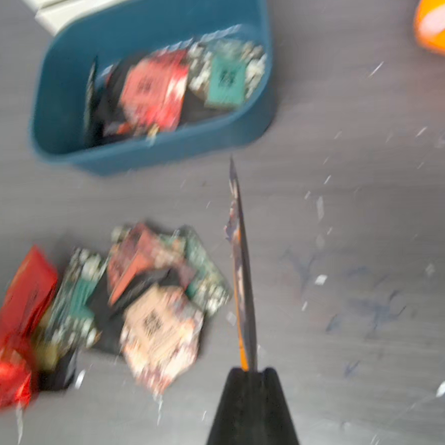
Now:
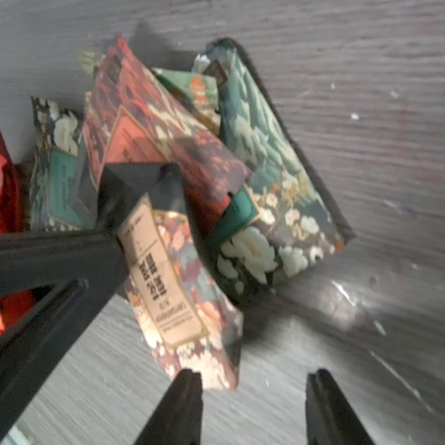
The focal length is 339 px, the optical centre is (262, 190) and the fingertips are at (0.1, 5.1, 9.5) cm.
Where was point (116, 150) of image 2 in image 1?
[133, 268]
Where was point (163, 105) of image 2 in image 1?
[161, 248]
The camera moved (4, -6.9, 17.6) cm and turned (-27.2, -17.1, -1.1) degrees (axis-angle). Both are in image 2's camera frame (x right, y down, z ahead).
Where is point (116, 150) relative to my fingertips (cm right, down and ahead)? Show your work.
In image 1: (133, 268)
Lens distortion: small
Without the rotation = (133, 268) rotated by (27.2, 17.1, 1.1) degrees = (241, 102)
Disparity in x = 241 − 116 = 125 px
Pixels from centre = 241 − 262 = -21 px
Depth = (focal length × move right − pixels from centre × move ahead) / disparity = (339 × 4 − (-21) × 17.6) / 125 = (1356 − (-369.6)) / 125 = 1725.6 / 125 = 13.8 cm
Right of the camera = (x − centre x) × depth / focal length = (116 − 262) × 13.8 / 339 = -5.9 cm
Down from the camera = (y − centre y) × depth / focal length = (150 − 190) × 13.8 / 339 = -1.6 cm
From the fingertips = (right, down, depth) − fingertips = (-5.9, -1.6, 13.8) − (0.1, 5.1, 9.5) = (-6.0, -6.7, 4.3) cm
If I closed now, would that point be between the fingertips? no
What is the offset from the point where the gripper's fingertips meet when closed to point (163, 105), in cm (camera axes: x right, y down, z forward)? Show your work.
In image 1: (161, 248)
Lens distortion: small
Without the rotation = (161, 248) rotated by (27.2, 17.1, 1.1) degrees = (266, 82)
Disparity in x = 266 − 163 = 103 px
Pixels from centre = 266 − 262 = 4 px
Depth = (focal length × move right − pixels from centre × move ahead) / disparity = (339 × 4 − 4 × 17.6) / 103 = (1356 − 70.4) / 103 = 1285.6 / 103 = 12.5 cm
Right of the camera ≈ -3.7 cm
Down from the camera ≈ -2.9 cm
From the fingertips = (right, down, depth) − fingertips = (-3.7, -2.9, 12.5) − (0.1, 5.1, 9.5) = (-3.8, -8.0, 3.0) cm
If I closed now, would that point be between the fingertips? no
